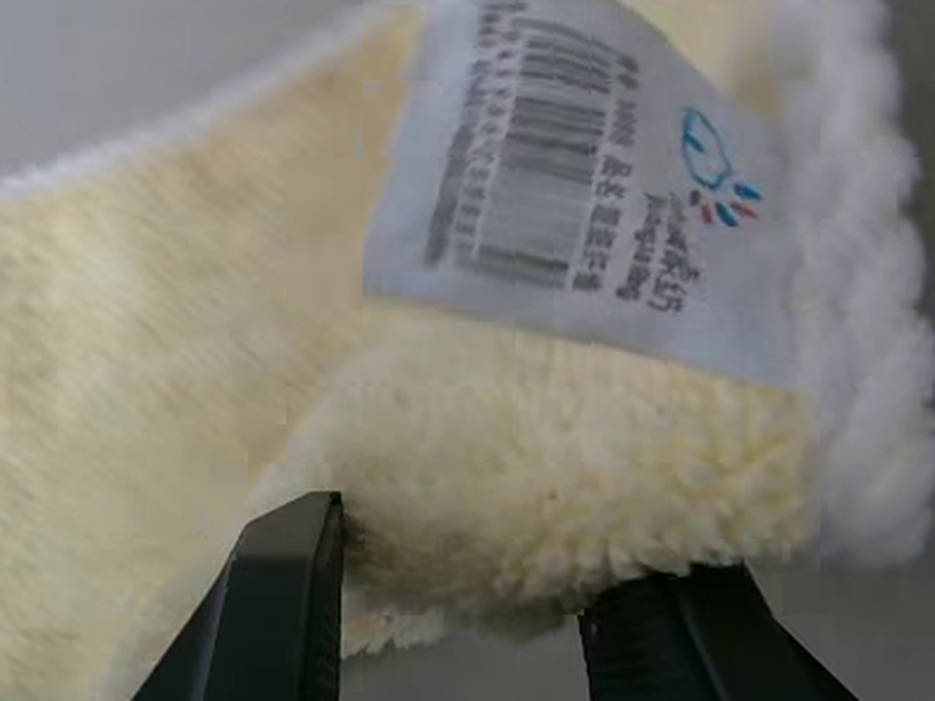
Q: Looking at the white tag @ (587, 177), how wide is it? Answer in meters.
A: 0.039 meters
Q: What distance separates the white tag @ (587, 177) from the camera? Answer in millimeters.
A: 83 millimeters
